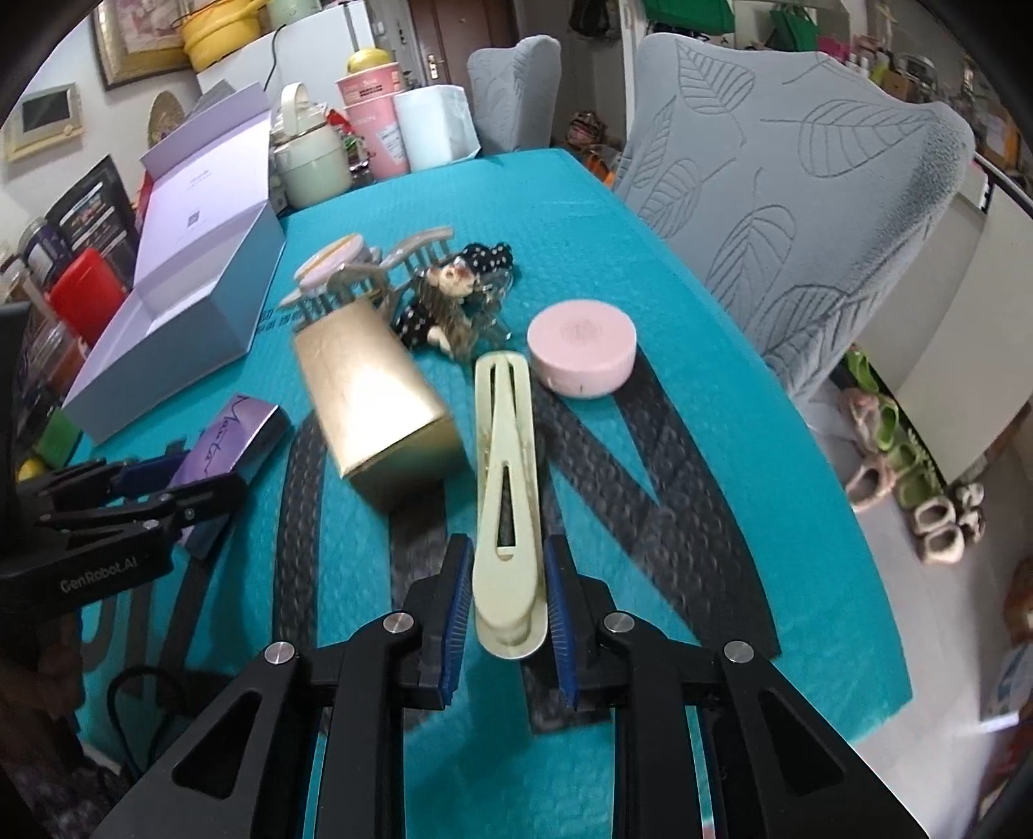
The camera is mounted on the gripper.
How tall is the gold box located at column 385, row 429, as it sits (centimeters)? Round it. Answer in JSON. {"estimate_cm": 4}
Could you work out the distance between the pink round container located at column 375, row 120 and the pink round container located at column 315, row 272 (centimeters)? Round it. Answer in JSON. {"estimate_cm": 35}
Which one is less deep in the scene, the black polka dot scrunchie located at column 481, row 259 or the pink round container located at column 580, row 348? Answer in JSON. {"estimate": "pink round container"}
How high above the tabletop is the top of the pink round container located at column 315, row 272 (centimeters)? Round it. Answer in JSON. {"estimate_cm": 5}
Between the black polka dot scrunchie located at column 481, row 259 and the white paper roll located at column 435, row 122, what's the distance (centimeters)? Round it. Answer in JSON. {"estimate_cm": 32}
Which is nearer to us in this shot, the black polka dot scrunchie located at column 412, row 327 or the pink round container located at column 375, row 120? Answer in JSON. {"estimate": "black polka dot scrunchie"}
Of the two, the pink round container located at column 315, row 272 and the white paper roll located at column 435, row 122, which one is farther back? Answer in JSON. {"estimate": "white paper roll"}
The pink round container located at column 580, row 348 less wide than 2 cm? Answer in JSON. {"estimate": false}
